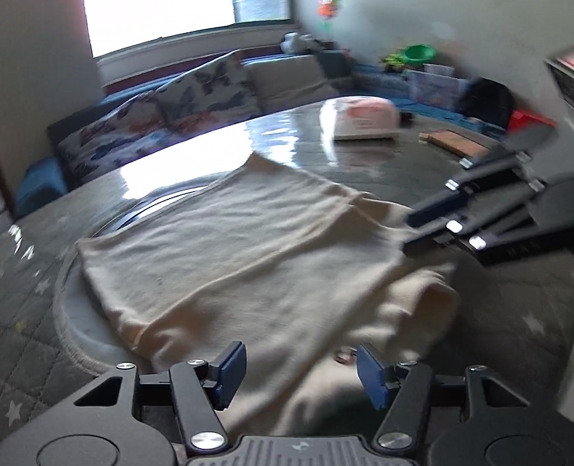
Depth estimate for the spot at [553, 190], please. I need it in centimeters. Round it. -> 14 centimeters.
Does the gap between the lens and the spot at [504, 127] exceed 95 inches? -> No.
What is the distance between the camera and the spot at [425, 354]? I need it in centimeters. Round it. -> 19 centimeters.
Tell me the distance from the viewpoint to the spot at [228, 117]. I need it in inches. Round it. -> 74 inches.
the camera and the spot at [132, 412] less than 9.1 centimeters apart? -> Yes.
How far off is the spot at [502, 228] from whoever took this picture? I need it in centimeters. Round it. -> 16 centimeters.
